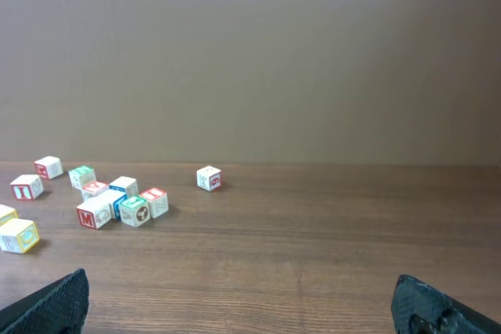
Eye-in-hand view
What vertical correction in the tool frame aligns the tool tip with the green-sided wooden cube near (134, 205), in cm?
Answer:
It's 15 centimeters down.
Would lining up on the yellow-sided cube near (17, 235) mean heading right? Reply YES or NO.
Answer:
NO
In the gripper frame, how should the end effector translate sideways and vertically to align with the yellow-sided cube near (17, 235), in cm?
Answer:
You'd move 27 centimeters left and 15 centimeters down.
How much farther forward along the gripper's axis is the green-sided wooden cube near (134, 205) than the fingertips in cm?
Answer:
About 30 centimeters along the axis.
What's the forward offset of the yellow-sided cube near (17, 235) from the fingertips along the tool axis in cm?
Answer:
Approximately 24 centimeters.
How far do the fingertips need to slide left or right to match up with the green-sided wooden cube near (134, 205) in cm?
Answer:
Roughly 15 centimeters left.
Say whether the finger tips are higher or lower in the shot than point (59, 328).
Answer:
The finger tips are higher in the shot.
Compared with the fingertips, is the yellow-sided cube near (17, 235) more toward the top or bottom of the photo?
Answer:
The yellow-sided cube near (17, 235) is closer to the top edge than the fingertips.
